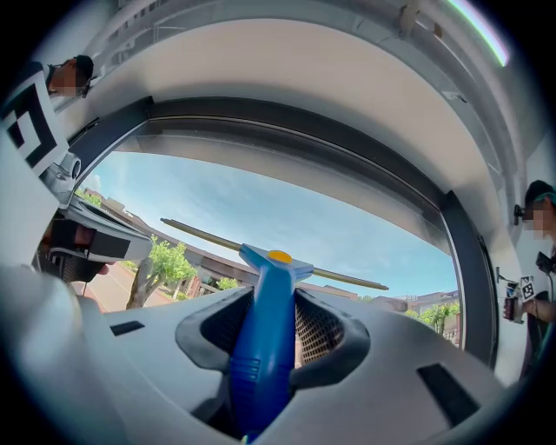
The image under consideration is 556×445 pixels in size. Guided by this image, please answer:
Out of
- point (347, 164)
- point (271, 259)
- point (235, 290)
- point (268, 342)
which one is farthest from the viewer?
point (347, 164)

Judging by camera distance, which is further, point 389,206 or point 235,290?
point 389,206

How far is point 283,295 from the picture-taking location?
86mm

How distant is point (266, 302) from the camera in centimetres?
8.1

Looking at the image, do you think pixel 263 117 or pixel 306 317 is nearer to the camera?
pixel 306 317

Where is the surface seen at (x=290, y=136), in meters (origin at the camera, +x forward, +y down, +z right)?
(0.424, -0.326, 0.054)

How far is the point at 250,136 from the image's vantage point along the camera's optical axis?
0.456 meters

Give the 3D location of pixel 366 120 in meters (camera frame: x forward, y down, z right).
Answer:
(0.325, -0.366, 0.314)

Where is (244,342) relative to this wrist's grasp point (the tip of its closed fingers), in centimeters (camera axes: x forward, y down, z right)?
(-4.6, 1.5, -1.1)

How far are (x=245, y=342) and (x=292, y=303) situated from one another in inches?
1.56

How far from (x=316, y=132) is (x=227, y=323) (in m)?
0.539

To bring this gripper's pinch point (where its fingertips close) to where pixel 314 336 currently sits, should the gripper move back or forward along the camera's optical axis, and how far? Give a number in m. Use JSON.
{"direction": "back", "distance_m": 0.039}

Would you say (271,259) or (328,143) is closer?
(271,259)

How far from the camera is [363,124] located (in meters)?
0.342

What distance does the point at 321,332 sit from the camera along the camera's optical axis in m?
0.061

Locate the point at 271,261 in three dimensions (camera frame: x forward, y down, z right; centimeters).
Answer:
(11.4, 3.2, -0.4)

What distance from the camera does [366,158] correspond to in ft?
1.320

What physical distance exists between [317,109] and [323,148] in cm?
14.3

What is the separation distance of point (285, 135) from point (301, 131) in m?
0.058

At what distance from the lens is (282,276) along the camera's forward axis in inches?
3.91

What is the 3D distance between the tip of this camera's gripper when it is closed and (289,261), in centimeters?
3.3

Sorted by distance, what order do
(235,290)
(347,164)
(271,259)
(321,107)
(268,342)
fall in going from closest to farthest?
(268,342) < (235,290) < (271,259) < (321,107) < (347,164)

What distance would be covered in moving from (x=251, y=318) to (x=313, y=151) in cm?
53.5

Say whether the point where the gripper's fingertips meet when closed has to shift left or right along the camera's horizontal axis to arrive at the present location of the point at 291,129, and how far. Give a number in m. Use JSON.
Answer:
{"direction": "right", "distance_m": 0.063}

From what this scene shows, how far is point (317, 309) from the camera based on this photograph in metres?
0.068

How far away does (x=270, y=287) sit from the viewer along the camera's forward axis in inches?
3.64
